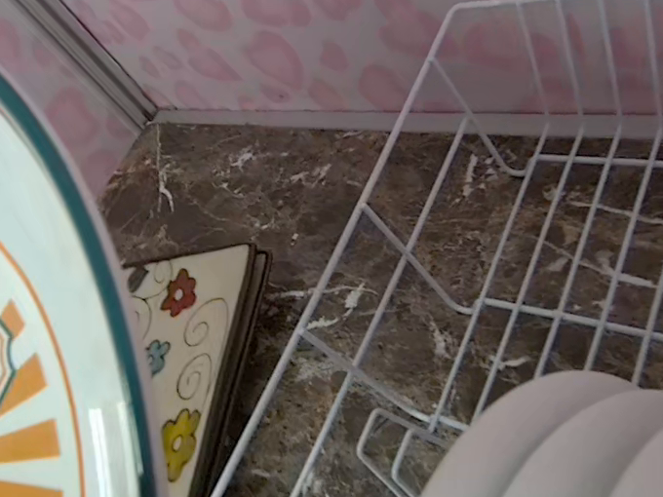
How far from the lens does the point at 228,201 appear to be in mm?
664

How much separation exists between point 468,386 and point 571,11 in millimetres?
248

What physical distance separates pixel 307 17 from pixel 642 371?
1.252ft

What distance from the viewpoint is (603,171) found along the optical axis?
46.5 cm

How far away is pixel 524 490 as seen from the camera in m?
0.21

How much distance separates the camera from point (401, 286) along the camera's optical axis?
50.1 centimetres

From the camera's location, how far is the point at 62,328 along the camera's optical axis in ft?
0.43

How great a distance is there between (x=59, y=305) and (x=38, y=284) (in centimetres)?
1.1

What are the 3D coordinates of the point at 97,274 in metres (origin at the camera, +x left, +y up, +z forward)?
(0.040, -0.004, 0.111)

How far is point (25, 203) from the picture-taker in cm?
13.2

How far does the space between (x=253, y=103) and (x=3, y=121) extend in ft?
2.07

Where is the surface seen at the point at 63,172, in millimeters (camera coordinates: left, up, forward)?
(49, 13, 117)

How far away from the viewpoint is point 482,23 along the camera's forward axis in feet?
1.62

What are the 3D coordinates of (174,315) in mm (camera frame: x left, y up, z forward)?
(135, -52, 559)

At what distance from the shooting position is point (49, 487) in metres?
0.14

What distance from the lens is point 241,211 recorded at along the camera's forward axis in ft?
2.12

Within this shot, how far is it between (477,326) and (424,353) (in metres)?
0.04

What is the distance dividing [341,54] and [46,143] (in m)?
0.51
